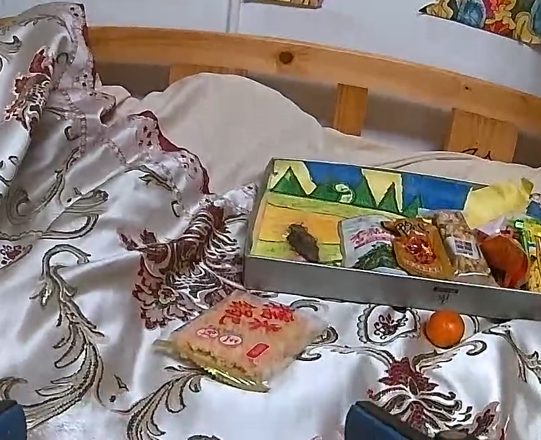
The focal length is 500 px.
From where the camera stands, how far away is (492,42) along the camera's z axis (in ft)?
2.498

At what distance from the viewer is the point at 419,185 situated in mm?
646

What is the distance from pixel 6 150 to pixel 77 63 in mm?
284

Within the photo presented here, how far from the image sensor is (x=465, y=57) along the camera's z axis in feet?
2.544

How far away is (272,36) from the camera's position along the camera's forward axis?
742mm

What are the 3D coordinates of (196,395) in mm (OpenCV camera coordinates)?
(-44, 108, 292)

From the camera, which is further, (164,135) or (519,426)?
(164,135)

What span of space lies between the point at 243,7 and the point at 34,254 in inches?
23.52

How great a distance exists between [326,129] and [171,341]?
0.491m

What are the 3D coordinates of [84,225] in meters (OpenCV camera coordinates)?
(-0.152, 0.003, 0.391)

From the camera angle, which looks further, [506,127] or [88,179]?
[506,127]

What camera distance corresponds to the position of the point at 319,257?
1.637ft

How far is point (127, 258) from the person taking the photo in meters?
0.374

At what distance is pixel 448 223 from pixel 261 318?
273 mm

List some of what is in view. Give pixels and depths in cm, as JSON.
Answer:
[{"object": "small orange", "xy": [444, 327], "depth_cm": 39.7}, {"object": "wooden bed rail", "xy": [251, 49], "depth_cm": 74.0}, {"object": "shallow grey box", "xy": [413, 290], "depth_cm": 43.4}, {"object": "pale pillow", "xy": [237, 113], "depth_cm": 69.3}]

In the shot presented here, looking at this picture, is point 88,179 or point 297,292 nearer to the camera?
point 297,292

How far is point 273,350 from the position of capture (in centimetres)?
33.0

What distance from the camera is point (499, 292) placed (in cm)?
42.4
